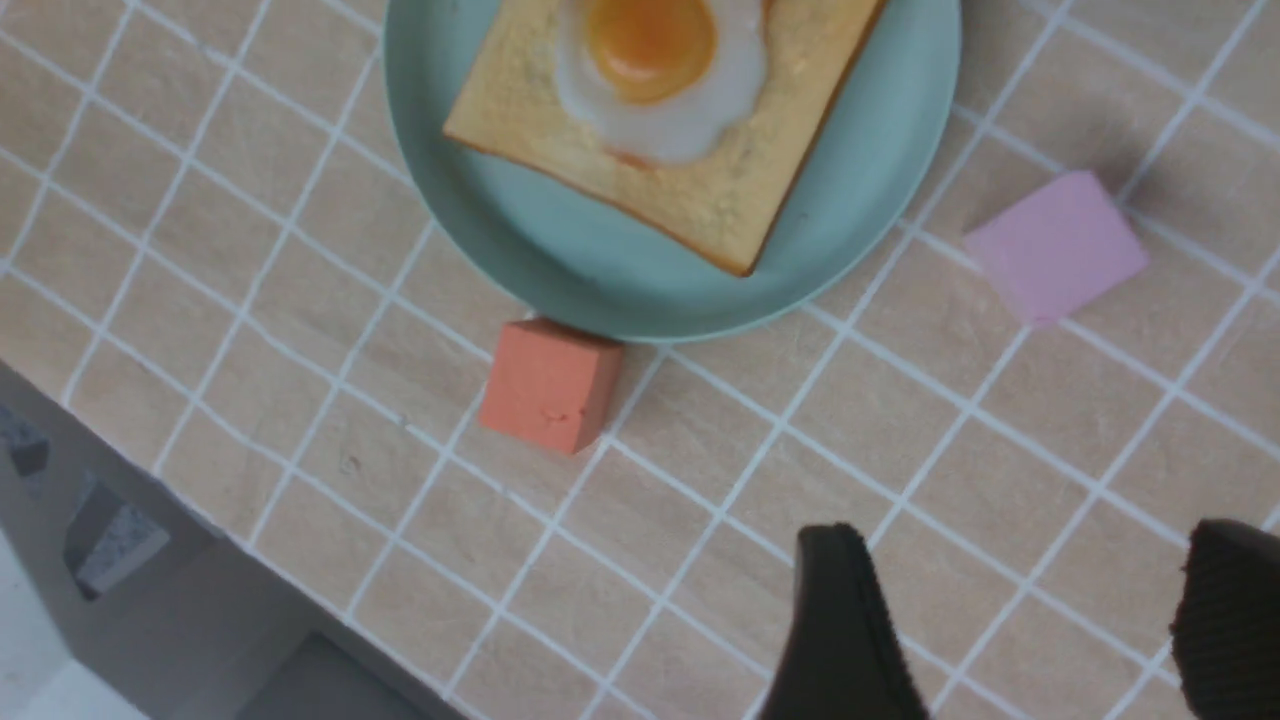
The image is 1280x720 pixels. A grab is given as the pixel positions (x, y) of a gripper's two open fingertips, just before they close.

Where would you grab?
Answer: [[958, 303], [1127, 195]]

